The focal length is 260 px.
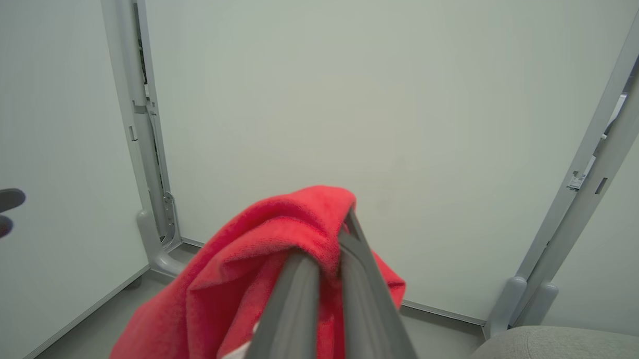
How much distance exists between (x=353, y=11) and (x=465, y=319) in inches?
30.41

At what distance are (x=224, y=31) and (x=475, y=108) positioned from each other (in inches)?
21.45

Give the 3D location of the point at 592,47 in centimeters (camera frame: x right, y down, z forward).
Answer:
(46.0, -22.4, 39.7)

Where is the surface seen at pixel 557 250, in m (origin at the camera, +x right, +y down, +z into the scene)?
(0.512, 0.154, 0.526)

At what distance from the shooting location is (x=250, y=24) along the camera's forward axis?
531mm

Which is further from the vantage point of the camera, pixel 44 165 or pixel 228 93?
pixel 228 93

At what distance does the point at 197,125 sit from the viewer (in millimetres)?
662

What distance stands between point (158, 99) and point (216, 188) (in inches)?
10.95

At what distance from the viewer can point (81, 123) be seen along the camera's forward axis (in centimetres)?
48.0

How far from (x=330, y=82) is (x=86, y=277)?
0.684 meters

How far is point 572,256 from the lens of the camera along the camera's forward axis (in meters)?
0.518

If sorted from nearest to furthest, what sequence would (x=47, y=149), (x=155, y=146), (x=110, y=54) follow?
(x=47, y=149)
(x=110, y=54)
(x=155, y=146)

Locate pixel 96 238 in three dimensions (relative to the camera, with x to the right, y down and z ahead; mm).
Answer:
(-496, 131, 551)

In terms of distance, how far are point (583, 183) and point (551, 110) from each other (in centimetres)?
16.5

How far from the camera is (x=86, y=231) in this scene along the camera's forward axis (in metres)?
0.528

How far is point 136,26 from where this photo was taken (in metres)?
0.560

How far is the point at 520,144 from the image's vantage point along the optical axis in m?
0.480

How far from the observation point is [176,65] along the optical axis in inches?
24.15

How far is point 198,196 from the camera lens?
75.0 centimetres

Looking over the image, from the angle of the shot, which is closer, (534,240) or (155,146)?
(534,240)

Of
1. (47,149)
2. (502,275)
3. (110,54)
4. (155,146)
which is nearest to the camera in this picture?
(47,149)

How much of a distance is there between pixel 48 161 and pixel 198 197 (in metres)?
0.351
